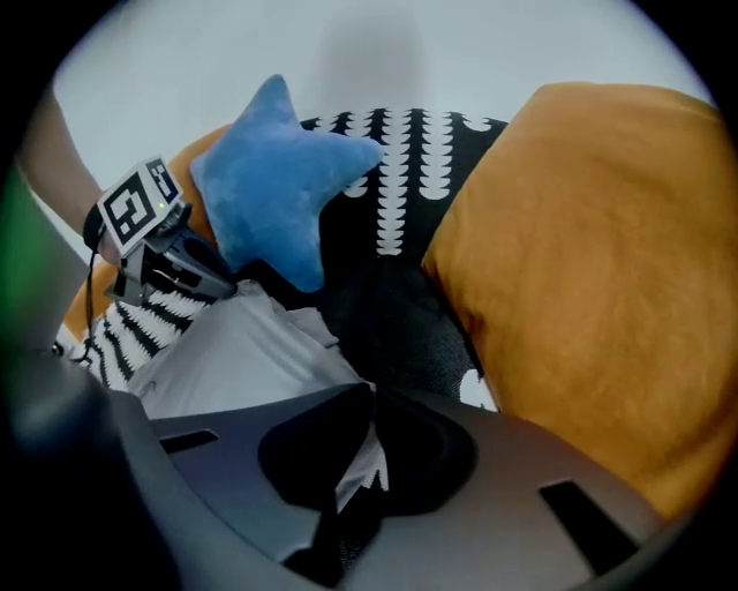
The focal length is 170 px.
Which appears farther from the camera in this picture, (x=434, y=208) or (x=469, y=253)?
(x=434, y=208)

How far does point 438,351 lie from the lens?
0.170m

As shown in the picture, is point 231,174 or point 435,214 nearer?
point 231,174

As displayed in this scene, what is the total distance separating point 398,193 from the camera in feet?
0.832

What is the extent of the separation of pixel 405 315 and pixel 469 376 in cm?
10.2

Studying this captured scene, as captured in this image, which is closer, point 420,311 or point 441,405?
point 441,405

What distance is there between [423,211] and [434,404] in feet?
0.890

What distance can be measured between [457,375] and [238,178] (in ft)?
1.108

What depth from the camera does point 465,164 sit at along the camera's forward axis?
0.206m

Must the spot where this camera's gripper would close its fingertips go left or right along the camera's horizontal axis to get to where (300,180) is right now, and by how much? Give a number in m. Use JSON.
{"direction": "left", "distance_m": 0.081}

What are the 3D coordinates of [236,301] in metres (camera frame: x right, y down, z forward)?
(-0.173, 0.007, 0.194)

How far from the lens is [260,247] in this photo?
0.745 ft

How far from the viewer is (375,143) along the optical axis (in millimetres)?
196

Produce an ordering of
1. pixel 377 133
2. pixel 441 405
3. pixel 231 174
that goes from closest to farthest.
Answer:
pixel 441 405, pixel 231 174, pixel 377 133

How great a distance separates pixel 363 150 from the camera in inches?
7.58

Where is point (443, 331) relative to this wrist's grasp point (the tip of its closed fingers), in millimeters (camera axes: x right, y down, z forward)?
(90, -13, 80)

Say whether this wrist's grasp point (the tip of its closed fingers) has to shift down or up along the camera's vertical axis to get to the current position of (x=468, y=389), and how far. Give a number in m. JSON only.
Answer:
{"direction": "down", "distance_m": 0.029}

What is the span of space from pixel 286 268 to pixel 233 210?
114 millimetres

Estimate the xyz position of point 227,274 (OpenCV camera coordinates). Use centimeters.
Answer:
(-20.2, -3.1, 20.6)

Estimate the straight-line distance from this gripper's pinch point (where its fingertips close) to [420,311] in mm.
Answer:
136

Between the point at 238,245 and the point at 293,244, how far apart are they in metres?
0.092

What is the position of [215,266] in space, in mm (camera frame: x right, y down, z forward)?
(-229, -44, 205)

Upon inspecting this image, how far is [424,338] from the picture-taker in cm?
18.5

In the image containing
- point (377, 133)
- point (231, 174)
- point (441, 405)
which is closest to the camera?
point (441, 405)

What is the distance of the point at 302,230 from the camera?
224 mm

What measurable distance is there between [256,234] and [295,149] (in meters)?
0.124

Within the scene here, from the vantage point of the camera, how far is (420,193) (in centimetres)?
24.6
